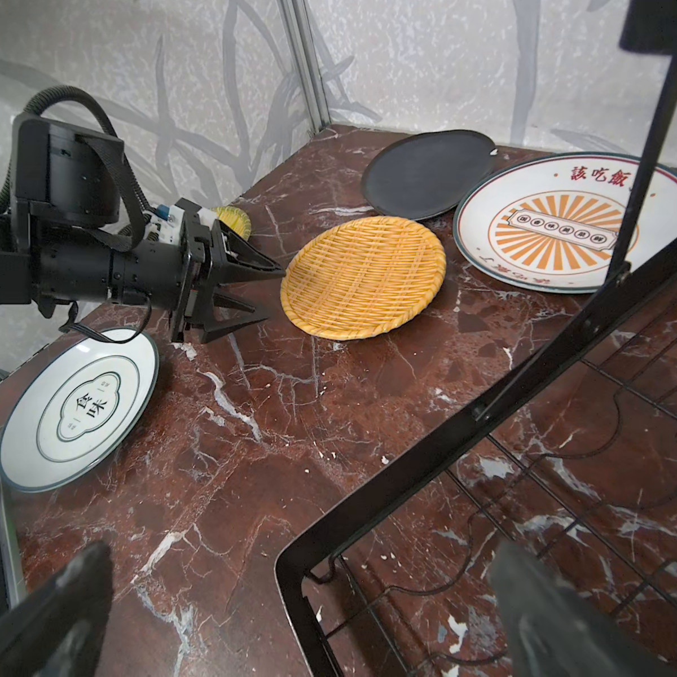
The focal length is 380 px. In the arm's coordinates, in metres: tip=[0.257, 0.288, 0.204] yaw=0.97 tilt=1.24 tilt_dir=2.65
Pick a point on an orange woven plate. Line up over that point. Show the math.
Orange woven plate: at (363, 277)
Where the gripper would land: (394, 655)
Offset right in the picture ≈ 0.023 m (as if seen from straight overhead; perspective puts the point's pixel left of the landing spot)
Offset up in the picture ≈ 0.320 m
Picture right, in the arm's axes = (cos(yaw), sin(yaw)) = (cos(0.97), sin(0.97)) = (0.565, 0.825)
Picture up, in the arm's axes = (-sin(yaw), cos(yaw)) = (-0.825, 0.565)
Move = offset right × picture right + offset up × picture up = 0.023 × (0.565, 0.825) + 0.320 × (-0.825, 0.565) = (-0.251, 0.200) m
New position = tip + move = (0.257, 0.288) + (-0.251, 0.200) = (0.006, 0.488) m
Distance to move = √((-0.251)² + 0.200²) = 0.321 m
Already lined up (within 0.02 m)? 0.321 ≥ 0.02, so no
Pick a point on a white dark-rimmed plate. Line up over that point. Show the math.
White dark-rimmed plate: at (80, 404)
Where the gripper would land: (394, 655)
Offset right in the picture ≈ -0.328 m
Offset up in the picture ≈ 0.237 m
Picture right, in the arm's axes = (cos(yaw), sin(yaw)) = (cos(0.97), sin(0.97)) = (0.565, 0.825)
Picture up, in the arm's axes = (-sin(yaw), cos(yaw)) = (-0.825, 0.565)
Move = offset right × picture right + offset up × picture up = -0.328 × (0.565, 0.825) + 0.237 × (-0.825, 0.565) = (-0.381, -0.137) m
New position = tip + move = (0.257, 0.288) + (-0.381, -0.137) = (-0.124, 0.151) m
Distance to move = √((-0.381)² + (-0.137)²) = 0.405 m
Already lined up (within 0.02 m)? 0.405 ≥ 0.02, so no
